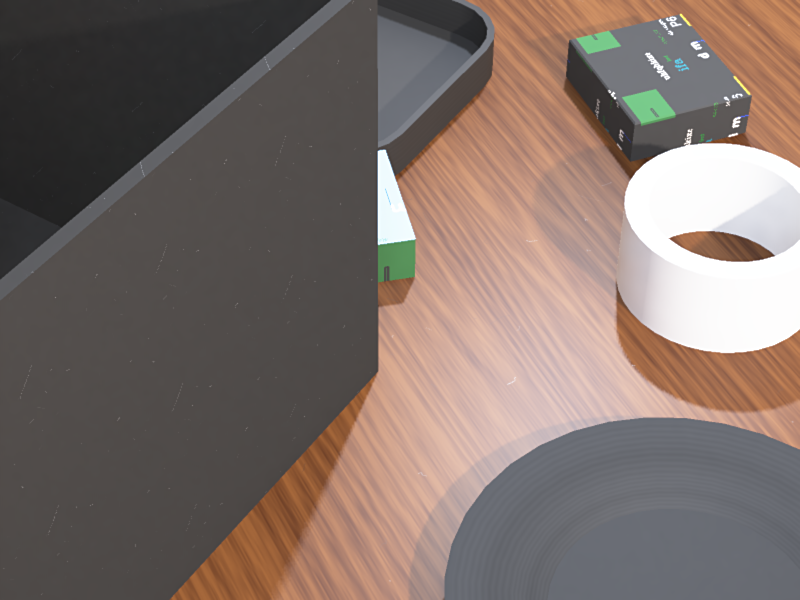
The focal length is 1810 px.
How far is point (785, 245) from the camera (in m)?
0.904
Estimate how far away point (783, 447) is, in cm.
80.1
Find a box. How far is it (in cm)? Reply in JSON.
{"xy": [657, 87], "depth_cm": 97.2}
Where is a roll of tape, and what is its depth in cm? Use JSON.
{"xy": [699, 285], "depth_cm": 84.0}
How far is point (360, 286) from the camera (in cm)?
80.1
